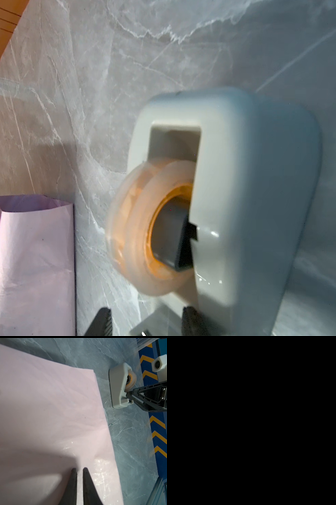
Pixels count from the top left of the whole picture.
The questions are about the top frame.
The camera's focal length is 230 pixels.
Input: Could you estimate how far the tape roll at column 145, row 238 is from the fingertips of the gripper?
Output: 1.6 in
